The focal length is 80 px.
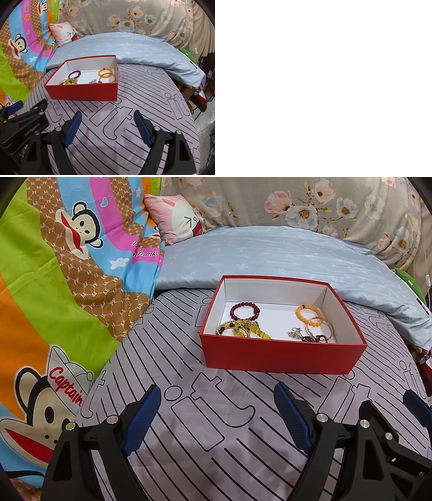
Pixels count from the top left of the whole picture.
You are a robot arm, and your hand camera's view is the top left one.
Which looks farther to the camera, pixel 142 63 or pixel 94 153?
pixel 142 63

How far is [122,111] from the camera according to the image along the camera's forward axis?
0.210 m

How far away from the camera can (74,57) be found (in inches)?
16.55

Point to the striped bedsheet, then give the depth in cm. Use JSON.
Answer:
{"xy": [134, 108], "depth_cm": 21.4}

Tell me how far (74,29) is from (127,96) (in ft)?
3.808

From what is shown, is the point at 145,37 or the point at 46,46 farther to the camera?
the point at 145,37

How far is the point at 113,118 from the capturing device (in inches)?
7.78

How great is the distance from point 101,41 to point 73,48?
24.6cm

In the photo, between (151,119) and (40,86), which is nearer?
(151,119)

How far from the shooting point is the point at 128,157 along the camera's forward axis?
128 millimetres

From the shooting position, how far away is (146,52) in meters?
0.439

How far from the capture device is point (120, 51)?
43.6 centimetres

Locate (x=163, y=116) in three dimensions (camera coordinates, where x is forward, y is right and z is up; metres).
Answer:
(0.181, 0.148, -0.070)

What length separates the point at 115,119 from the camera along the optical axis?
0.195m

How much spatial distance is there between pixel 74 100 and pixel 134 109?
0.180 meters

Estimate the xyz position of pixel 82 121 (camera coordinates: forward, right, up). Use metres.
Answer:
(0.195, -0.065, -0.078)

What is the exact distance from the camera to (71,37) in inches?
31.49

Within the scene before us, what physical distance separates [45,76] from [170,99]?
1.945 ft
